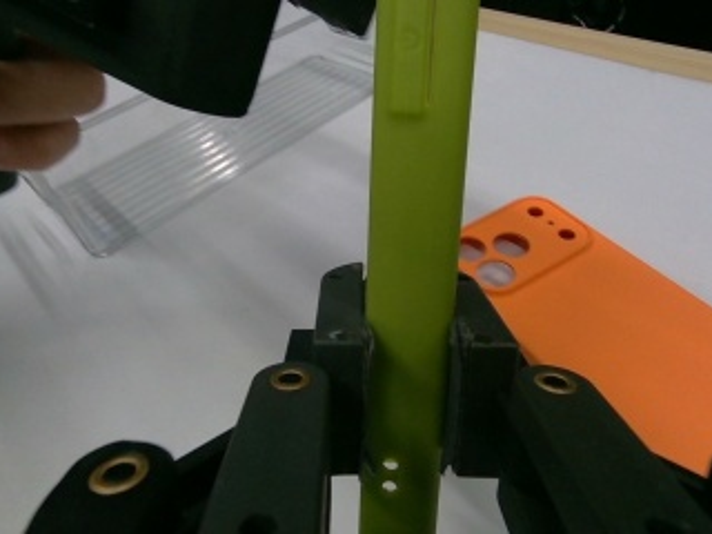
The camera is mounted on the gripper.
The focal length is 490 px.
**What depth would a depth sensor at the camera report for the spot at pixel (421,223)?
(A) 0.150 metres (B) 0.074 metres (C) 0.302 metres**
(B)

**Check whether the distance from the camera to the spot at pixel (334,141) is below 0.71 metres.
(A) Yes (B) No**
(A)

**Compared with the spot at pixel (27,143), is the spot at pixel (381,67) closer to the camera?
(A) Yes (B) No**
(A)

**The spot at pixel (459,428) is how far from the camera?
(A) 0.323 metres (B) 0.076 metres (C) 0.156 metres**
(B)

